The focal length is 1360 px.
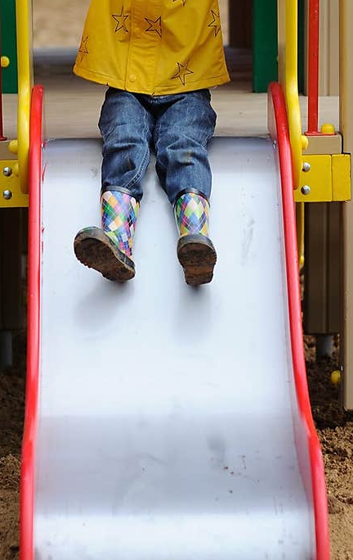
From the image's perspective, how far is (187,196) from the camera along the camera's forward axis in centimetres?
346

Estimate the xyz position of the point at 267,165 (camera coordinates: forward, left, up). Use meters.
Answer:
(3.67, -0.25, 0.31)

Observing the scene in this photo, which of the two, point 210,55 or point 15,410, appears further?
point 15,410

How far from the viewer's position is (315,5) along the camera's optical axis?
3.68 m

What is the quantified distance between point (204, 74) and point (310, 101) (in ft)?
1.04

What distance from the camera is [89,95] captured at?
4.69 meters

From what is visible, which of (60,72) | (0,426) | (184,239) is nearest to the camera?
(184,239)

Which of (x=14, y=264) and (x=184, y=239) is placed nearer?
(x=184, y=239)

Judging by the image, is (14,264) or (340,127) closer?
(340,127)

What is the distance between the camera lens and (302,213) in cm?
444

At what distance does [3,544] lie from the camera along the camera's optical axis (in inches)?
134

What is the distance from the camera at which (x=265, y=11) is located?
4.56 m

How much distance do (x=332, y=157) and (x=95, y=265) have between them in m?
0.82

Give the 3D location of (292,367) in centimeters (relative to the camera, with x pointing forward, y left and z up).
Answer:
(329, -28, -21)

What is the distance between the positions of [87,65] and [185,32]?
0.30 m

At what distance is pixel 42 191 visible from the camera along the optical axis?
358 cm

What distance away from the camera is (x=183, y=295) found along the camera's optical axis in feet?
11.2

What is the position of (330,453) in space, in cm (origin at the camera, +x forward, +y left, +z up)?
(404, -45, -51)

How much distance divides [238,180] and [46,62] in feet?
7.44

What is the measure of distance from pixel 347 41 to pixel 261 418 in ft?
3.71

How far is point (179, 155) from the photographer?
3.58 meters

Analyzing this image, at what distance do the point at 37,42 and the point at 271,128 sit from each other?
7441 mm

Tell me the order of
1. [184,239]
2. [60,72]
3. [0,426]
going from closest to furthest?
[184,239], [0,426], [60,72]
